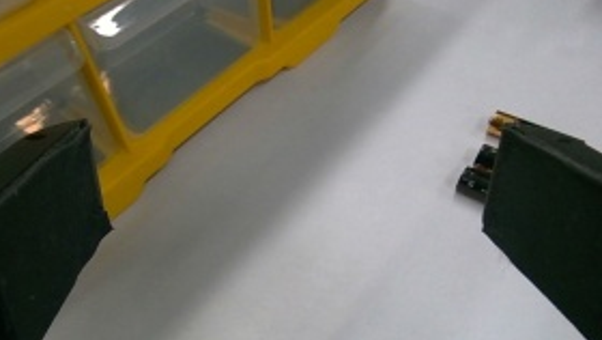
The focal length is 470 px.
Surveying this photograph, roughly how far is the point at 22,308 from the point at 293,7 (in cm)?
28.7

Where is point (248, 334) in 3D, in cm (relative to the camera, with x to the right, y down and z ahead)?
(-2.5, 7.6, 21.0)

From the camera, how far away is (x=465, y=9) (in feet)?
1.218

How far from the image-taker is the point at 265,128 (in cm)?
29.4

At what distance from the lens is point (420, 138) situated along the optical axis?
11.13 inches

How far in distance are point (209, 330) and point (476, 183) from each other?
0.155m

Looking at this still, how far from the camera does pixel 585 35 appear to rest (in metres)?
0.346

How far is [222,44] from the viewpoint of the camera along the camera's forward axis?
0.917 feet

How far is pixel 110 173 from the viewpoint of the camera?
0.244 meters

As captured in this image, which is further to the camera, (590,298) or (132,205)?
(132,205)

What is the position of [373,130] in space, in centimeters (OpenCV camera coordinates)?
(4.3, -2.4, 28.8)

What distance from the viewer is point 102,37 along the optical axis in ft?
0.647

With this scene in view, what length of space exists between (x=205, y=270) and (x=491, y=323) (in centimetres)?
13.6

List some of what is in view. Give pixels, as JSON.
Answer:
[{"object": "batteries", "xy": [486, 156]}]

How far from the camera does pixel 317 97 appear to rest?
1.018 ft

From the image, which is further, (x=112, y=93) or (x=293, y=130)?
(x=293, y=130)

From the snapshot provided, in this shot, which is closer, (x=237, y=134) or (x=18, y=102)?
(x=18, y=102)

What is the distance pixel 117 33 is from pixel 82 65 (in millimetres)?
21
